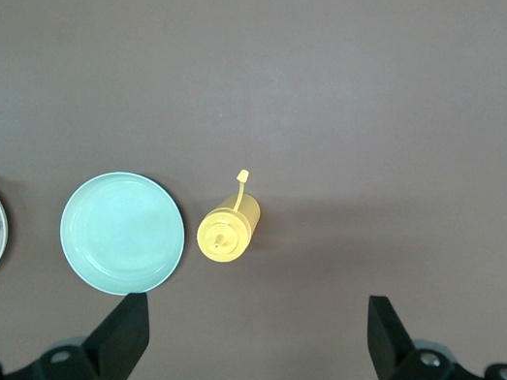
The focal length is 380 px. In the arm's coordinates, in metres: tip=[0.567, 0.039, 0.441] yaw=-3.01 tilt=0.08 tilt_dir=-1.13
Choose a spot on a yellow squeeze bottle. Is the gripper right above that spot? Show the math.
Yellow squeeze bottle: at (227, 229)
Spot straight below the gripper: (283, 193)
Offset right in the picture ≈ -0.062 m
Offset up in the picture ≈ -0.021 m
Picture right, in the arm's axes = (cos(yaw), sin(yaw)) = (cos(-3.01), sin(-3.01)) = (-0.991, -0.131)
Picture up, in the arm's axes = (-sin(yaw), cos(yaw)) = (0.131, -0.991)
Move = offset right × picture right + offset up × picture up = -0.062 × (-0.991, -0.131) + (-0.021) × (0.131, -0.991) = (0.059, 0.029) m
Target = tip + move = (0.567, 0.039) + (0.059, 0.029) = (0.626, 0.068) m
Distance to move = √(0.059² + 0.029²) = 0.066 m
Lined up (within 0.02 m)? 0.066 ≥ 0.02, so no
